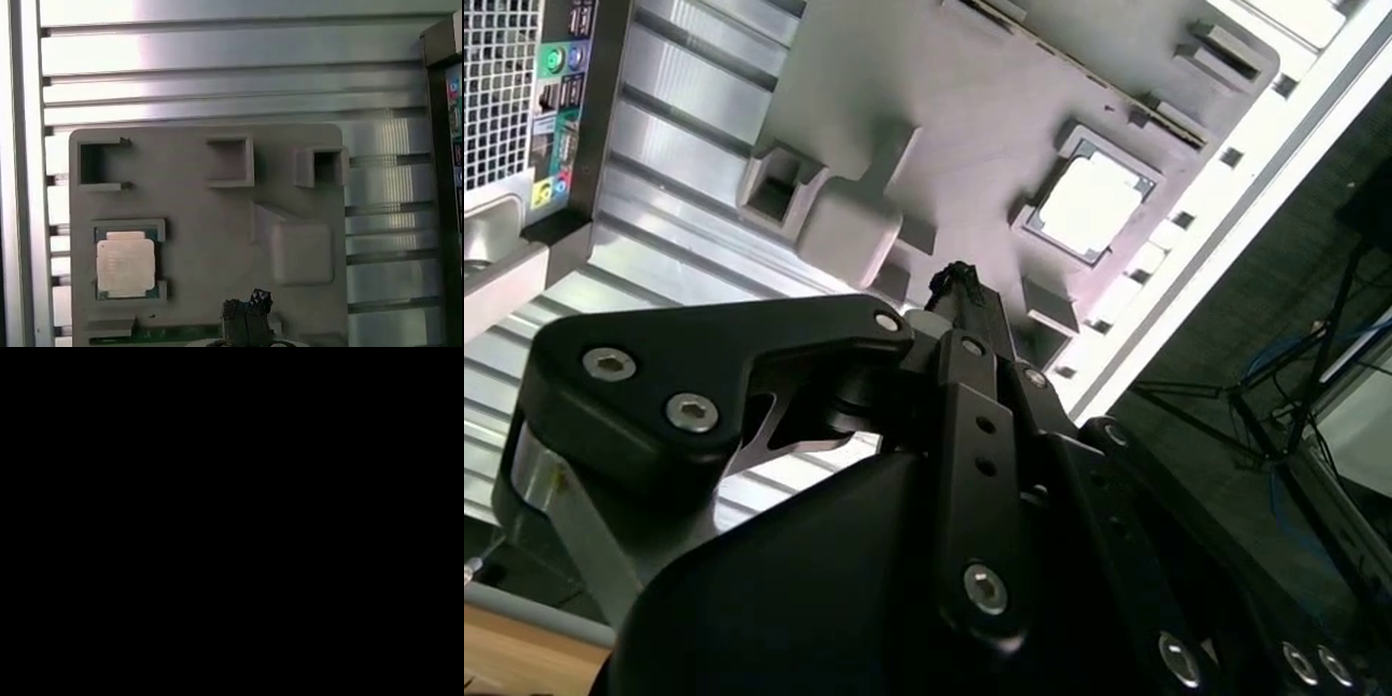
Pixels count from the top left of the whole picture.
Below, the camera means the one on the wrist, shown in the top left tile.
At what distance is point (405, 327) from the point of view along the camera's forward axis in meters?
0.363

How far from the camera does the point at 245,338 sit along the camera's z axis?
13.3 centimetres

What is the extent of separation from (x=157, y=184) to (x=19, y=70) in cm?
14.5

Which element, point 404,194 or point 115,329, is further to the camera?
point 404,194

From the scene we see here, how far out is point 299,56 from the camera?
351mm

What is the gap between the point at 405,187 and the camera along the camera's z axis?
0.361m

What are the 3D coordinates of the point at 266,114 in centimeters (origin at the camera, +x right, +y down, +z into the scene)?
(2.9, -4.8, 35.0)

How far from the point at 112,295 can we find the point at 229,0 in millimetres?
252

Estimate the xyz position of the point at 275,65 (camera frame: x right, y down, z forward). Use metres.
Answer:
(0.036, -0.089, 0.349)

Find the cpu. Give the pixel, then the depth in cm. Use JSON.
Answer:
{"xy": [125, 265], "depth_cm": 32.1}

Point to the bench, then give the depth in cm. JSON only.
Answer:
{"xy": [229, 27], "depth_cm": 34.7}

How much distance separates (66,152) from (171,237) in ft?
0.356

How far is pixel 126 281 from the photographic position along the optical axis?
0.322 metres

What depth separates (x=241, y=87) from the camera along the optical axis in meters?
0.348

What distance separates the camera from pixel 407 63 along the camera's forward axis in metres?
0.359

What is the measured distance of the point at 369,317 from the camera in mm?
360

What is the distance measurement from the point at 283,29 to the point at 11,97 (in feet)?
0.744

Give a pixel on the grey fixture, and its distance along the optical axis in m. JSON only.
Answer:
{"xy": [197, 199], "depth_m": 0.339}

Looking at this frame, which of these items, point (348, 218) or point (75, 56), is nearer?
point (75, 56)
